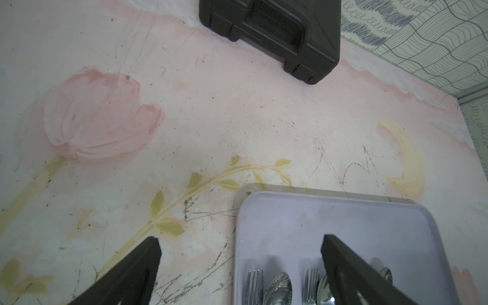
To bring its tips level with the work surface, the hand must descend 11.5 centimeters.
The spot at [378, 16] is 5.2 centimeters above the work surface.
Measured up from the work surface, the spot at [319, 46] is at 6.5 centimeters.
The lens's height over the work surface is 21.7 centimeters.
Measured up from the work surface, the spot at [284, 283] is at 2.1 centimeters.
